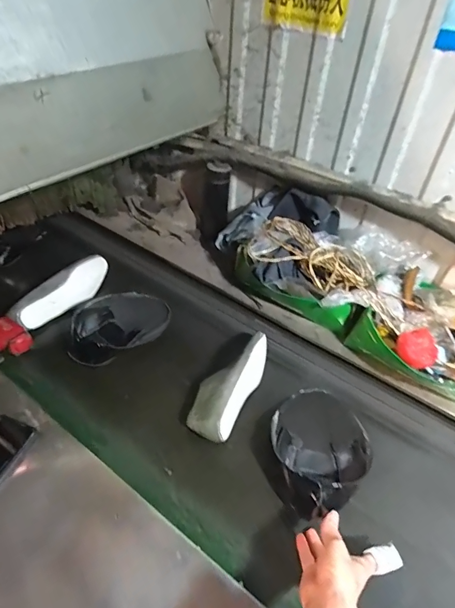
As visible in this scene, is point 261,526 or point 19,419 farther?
point 19,419

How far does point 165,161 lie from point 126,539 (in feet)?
3.460

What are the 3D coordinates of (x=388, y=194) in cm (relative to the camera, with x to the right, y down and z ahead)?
(32.8, -22.4, 78.8)

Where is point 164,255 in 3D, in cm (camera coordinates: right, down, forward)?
(-20.3, -15.7, 123.3)

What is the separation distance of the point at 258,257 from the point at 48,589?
67.8 cm

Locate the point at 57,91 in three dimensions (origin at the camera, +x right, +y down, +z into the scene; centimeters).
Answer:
(-22.1, -27.6, 50.1)

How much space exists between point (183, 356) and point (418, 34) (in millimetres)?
728

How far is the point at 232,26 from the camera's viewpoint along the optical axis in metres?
0.810

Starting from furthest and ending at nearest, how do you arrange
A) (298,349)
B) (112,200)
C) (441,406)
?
(112,200) > (298,349) > (441,406)

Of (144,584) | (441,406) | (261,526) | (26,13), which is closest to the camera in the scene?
(26,13)

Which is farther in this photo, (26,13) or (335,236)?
(335,236)

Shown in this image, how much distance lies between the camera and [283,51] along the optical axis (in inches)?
30.87

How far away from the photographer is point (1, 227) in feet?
3.534

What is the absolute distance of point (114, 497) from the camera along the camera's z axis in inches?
22.85

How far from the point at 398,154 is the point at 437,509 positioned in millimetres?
696

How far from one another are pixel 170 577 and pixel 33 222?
999 mm

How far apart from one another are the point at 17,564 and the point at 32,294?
54.5 cm

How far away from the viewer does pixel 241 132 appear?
97.8 centimetres

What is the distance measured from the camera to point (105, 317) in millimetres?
890

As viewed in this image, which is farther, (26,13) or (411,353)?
(411,353)

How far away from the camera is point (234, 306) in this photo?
100.9 centimetres

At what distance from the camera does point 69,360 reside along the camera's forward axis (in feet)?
2.760

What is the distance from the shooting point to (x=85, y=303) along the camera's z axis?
92.4cm
